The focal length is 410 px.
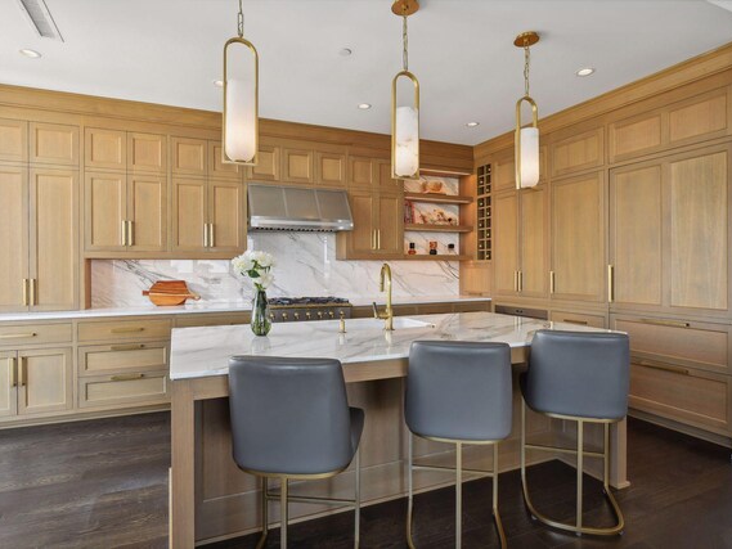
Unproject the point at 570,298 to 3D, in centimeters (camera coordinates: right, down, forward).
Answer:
(195, 23, 401)

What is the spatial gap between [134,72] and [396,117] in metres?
2.28

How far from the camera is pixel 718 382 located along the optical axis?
9.72 ft

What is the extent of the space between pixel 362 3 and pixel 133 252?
2.81m

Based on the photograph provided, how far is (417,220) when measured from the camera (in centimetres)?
513

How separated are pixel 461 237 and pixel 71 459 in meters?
4.62

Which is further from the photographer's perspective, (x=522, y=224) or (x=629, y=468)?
(x=522, y=224)

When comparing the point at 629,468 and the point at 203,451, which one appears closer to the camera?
the point at 203,451

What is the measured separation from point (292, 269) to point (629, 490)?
132 inches

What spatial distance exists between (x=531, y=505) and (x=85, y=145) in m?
4.25

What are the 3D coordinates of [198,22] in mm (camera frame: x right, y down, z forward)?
(-1015, -1528, 2434)

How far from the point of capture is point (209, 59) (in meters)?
2.89

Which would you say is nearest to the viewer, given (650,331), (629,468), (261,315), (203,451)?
(203,451)

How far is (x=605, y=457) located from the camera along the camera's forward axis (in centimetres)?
224

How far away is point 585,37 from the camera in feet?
8.87

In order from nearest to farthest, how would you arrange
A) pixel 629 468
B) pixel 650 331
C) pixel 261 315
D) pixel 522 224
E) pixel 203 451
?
pixel 203 451, pixel 261 315, pixel 629 468, pixel 650 331, pixel 522 224

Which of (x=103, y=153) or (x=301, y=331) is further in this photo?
(x=103, y=153)

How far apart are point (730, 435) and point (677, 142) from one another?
6.93 feet

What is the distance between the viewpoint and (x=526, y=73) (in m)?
2.99

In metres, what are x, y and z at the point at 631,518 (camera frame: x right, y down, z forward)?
(1.32, 1.22, 2.10)

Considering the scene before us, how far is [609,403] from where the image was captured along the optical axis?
1947mm

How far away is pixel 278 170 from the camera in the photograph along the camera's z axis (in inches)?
163

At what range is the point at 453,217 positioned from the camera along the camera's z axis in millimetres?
5395
